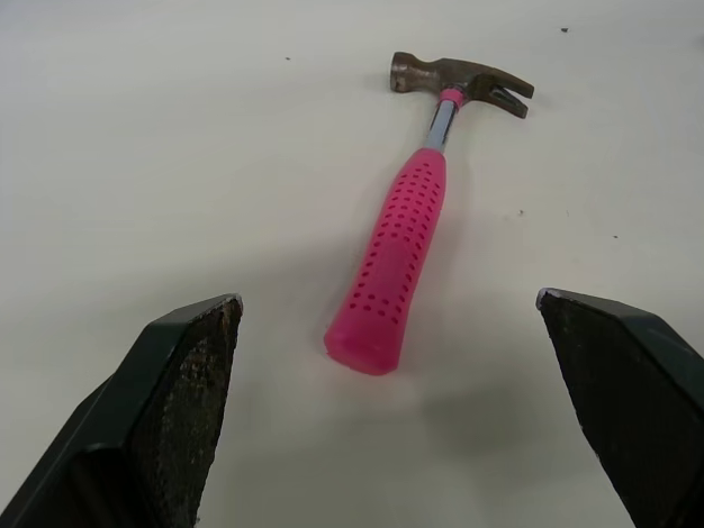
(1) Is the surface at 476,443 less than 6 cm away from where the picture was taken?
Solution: Nope.
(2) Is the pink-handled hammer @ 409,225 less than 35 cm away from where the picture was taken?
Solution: Yep.
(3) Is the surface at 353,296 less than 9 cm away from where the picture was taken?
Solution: Nope.
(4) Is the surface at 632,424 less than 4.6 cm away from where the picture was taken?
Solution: Nope.
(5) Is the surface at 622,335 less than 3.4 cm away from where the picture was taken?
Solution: Nope.
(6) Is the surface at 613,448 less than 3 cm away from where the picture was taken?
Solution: Nope.
